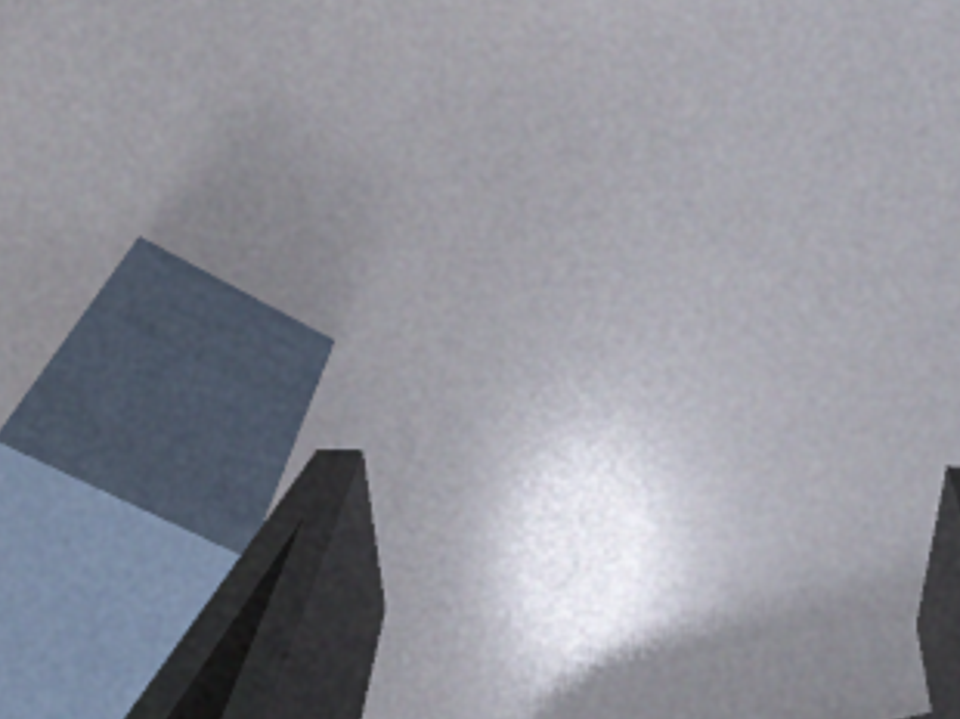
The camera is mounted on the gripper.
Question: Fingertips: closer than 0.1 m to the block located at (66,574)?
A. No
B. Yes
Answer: B

